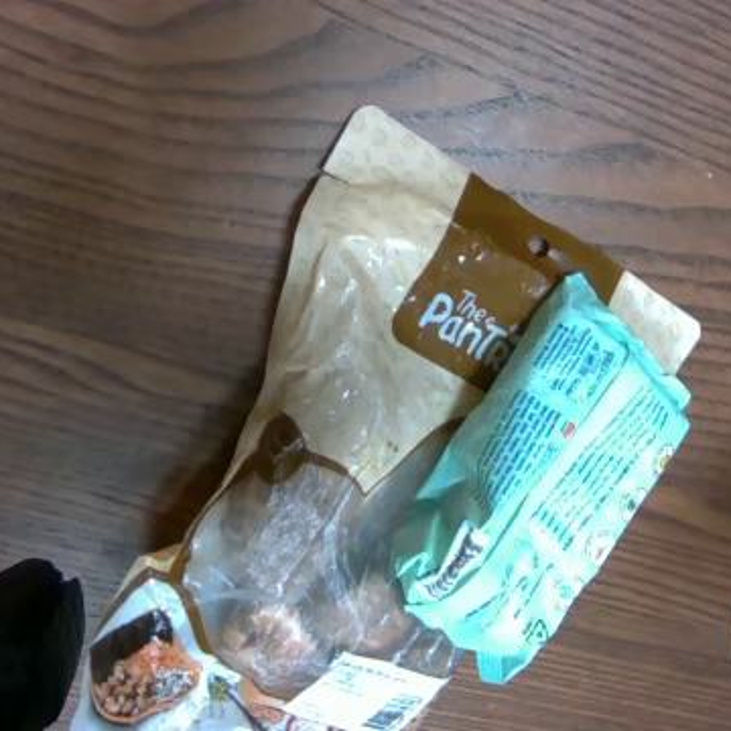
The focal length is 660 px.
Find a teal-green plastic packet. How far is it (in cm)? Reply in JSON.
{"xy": [561, 447], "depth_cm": 21.4}
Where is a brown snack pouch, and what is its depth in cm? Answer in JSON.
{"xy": [427, 262], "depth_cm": 21.4}
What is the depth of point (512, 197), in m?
0.229
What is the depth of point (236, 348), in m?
0.228
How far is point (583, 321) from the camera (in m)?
0.216
